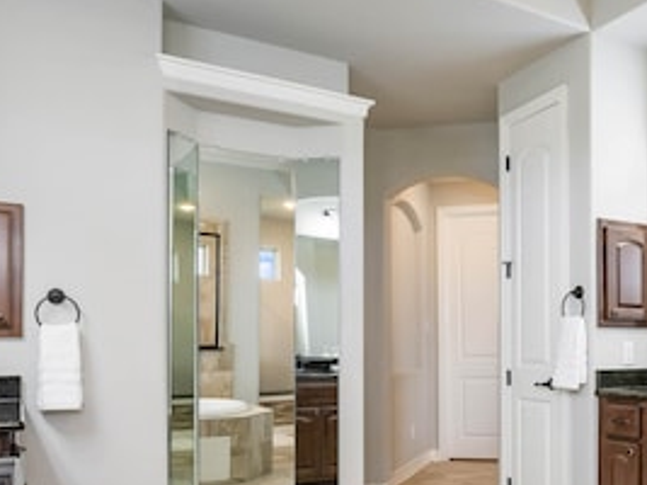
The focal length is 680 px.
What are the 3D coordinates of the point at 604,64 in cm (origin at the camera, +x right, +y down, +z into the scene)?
(149, -93, 351)

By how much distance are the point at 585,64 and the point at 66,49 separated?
2.44 metres

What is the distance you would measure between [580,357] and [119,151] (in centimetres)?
238

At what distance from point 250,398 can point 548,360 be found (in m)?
1.63

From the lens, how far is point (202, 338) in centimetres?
355

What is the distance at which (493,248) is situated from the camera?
6.40 m

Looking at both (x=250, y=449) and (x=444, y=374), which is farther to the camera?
(x=444, y=374)

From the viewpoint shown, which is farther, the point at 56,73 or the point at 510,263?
the point at 510,263

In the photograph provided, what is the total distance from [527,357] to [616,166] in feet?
3.85

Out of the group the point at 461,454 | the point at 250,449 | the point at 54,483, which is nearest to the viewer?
the point at 54,483

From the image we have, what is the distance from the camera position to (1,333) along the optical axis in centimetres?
303

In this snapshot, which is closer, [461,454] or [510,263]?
[510,263]

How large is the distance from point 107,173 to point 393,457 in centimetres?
302

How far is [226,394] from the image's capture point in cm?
361

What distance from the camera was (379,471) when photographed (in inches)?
192

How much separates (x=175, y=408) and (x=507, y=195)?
2.23m

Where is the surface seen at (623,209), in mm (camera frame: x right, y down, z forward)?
(1615, -180, 3462)

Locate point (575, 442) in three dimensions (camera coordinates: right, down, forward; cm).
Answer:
(133, 106, 332)

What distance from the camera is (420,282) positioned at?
19.4 feet

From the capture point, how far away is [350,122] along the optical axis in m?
3.84

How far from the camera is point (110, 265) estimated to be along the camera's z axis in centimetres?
322

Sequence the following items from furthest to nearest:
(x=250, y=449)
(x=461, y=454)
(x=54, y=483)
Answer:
(x=461, y=454)
(x=250, y=449)
(x=54, y=483)

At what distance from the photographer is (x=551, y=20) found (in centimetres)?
342
